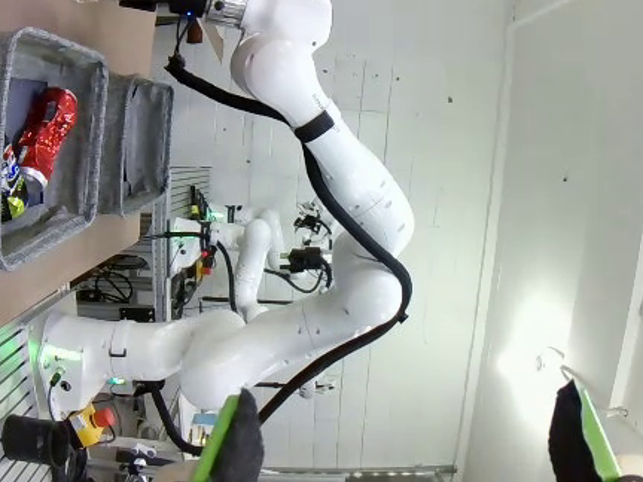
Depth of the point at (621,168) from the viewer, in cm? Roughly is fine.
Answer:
229 centimeters
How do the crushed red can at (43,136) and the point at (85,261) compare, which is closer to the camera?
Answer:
The crushed red can at (43,136)
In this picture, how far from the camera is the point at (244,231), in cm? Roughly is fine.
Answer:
218 centimeters
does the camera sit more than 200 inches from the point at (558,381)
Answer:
No
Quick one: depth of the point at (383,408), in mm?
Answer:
4173 millimeters
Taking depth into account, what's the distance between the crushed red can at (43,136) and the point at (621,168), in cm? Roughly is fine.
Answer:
246 centimeters
